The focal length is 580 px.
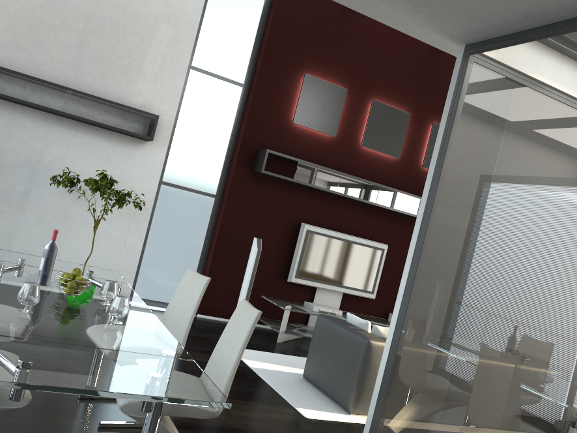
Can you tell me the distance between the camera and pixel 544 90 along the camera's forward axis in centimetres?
282

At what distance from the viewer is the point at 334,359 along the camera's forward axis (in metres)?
5.15

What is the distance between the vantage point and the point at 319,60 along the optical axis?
7781mm

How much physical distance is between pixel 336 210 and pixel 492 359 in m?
5.45

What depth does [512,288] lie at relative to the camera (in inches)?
107

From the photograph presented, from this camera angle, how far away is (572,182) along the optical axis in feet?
8.41

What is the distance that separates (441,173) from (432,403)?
4.18 feet

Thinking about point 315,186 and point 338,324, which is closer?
point 338,324

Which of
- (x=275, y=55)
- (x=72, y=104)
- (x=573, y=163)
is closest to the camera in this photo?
(x=573, y=163)

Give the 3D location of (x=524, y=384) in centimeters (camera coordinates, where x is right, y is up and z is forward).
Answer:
(103, -73, 254)

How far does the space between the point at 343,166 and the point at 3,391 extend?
6.21 m

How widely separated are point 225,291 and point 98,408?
12.8 ft

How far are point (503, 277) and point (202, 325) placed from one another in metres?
4.73

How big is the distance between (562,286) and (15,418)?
2907mm

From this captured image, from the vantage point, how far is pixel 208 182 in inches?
296

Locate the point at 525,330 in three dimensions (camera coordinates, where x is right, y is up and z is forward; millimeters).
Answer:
(1060, -512, 2600)

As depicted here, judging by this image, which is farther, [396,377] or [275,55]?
[275,55]

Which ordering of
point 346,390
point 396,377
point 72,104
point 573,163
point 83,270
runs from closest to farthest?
point 573,163, point 396,377, point 83,270, point 346,390, point 72,104

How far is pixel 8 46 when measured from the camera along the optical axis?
20.3ft

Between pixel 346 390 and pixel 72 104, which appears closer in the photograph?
pixel 346 390

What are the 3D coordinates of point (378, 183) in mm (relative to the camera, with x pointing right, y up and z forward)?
(1303, 475, 8370)

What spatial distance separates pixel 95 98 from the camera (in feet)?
20.8

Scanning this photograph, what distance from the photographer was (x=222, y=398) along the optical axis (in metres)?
2.13
